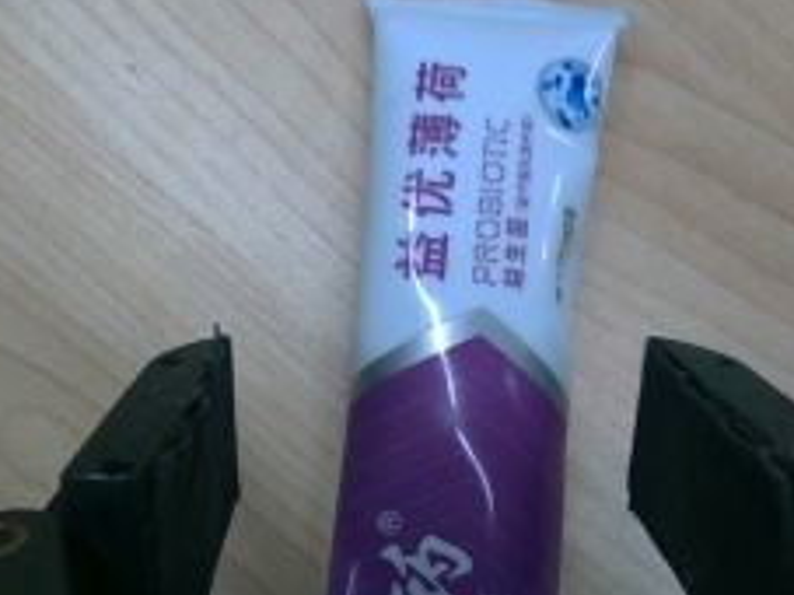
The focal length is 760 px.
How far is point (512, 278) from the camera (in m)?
0.12
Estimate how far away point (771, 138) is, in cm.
14.0
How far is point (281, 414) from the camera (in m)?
0.13
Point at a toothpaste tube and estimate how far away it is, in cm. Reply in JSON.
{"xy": [491, 64], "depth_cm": 12.6}
